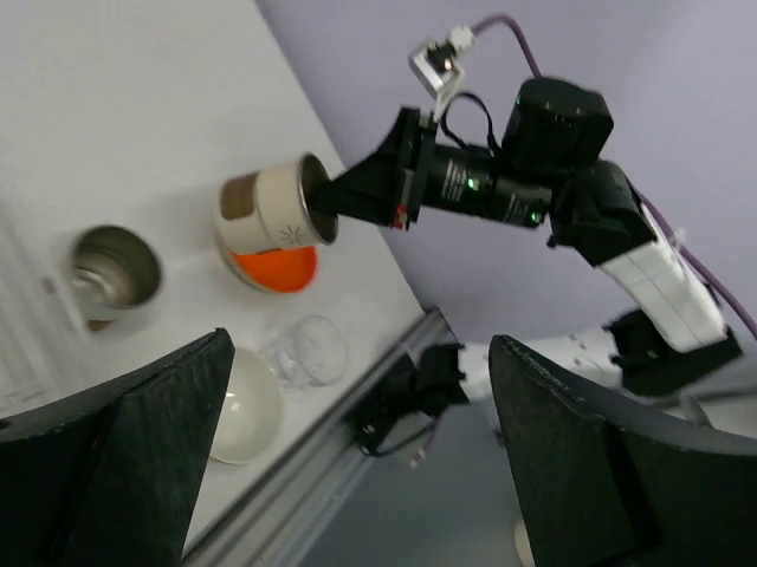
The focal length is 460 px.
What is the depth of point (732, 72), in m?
0.635
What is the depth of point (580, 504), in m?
0.082
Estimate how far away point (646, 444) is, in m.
0.063
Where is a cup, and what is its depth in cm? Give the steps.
Location: (264, 215)
Edge pixels: (265, 169), (282, 248)
Size in pixels = √((282 - 265)² + (248 - 169)²) = 81 px
True size ≈ 6.5 cm
Distance = focal length · true size / size in pixels = 460 · 6.5 / 81 = 36.9 cm
